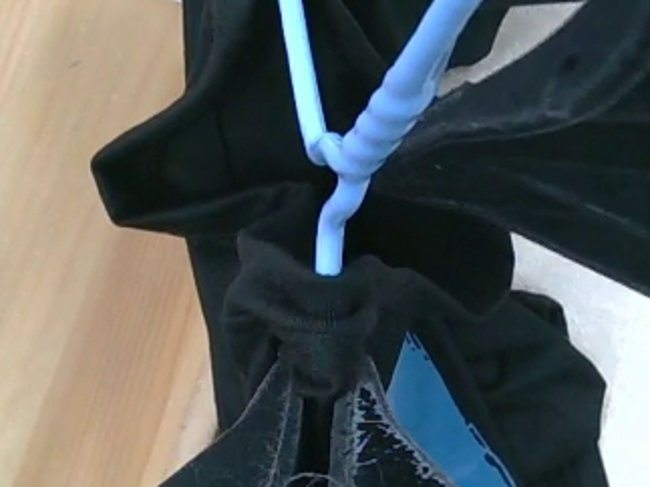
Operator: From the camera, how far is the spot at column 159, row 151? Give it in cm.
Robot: 18.6 cm.
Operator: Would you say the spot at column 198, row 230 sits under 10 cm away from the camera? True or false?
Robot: False.
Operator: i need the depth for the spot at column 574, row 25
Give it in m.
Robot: 0.110 m.
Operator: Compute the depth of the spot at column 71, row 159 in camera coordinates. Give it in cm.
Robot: 41.4 cm.
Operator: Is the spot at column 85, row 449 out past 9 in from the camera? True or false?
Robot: True.
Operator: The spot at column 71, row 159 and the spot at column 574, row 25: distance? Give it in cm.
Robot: 34.6 cm.
